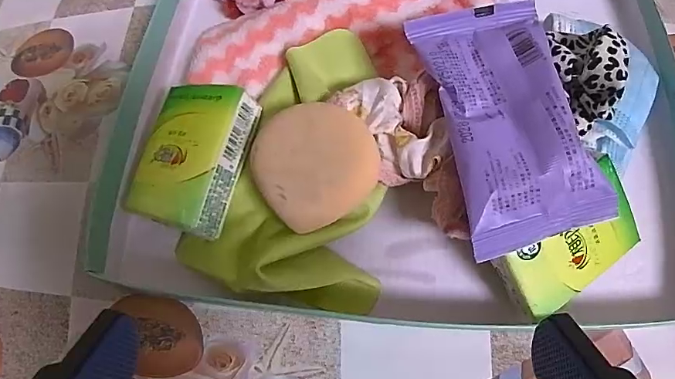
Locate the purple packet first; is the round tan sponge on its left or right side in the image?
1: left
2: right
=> 1
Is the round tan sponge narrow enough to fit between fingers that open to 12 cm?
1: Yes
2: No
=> 1
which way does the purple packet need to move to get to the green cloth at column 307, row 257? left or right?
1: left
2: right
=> 1
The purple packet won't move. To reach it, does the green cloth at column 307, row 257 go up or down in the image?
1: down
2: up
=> 2
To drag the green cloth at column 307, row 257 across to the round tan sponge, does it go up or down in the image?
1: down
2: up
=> 2
